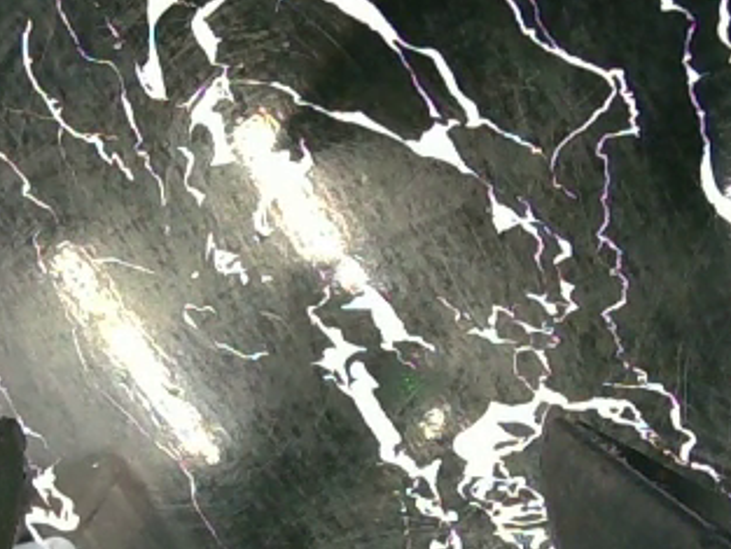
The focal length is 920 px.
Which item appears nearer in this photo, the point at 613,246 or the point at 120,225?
the point at 613,246

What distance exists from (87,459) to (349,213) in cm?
11.0

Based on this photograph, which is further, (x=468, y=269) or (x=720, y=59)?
(x=468, y=269)

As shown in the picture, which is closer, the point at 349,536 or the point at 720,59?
the point at 720,59

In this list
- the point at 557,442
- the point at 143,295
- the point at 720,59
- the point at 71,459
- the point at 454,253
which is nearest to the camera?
the point at 557,442

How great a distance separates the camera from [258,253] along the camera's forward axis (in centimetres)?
20.8

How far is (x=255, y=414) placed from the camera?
0.751 feet

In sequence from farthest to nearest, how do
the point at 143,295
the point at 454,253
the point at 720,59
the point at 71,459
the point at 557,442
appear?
the point at 71,459, the point at 143,295, the point at 454,253, the point at 720,59, the point at 557,442

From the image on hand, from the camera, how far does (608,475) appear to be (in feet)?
0.398

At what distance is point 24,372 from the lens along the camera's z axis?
23.9 centimetres

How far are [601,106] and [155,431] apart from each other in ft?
0.453

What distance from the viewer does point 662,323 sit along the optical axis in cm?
19.5

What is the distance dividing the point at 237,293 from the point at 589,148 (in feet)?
0.278

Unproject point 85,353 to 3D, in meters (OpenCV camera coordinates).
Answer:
(-0.073, 0.021, 0.232)

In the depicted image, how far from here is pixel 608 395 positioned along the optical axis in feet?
0.673

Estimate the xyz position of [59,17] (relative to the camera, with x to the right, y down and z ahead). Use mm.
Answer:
(-65, -55, 193)

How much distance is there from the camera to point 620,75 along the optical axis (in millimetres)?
175

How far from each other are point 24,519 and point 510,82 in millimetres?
191

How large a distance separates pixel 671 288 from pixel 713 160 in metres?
0.028

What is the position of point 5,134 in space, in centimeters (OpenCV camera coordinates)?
(-8.4, -3.3, 20.8)

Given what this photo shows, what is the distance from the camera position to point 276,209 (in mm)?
202

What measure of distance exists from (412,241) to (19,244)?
9.8 cm

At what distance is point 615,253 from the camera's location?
7.50 inches
